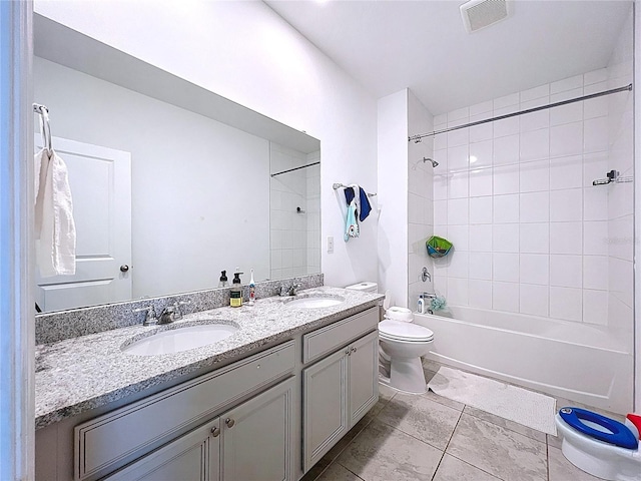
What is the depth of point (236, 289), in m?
1.433
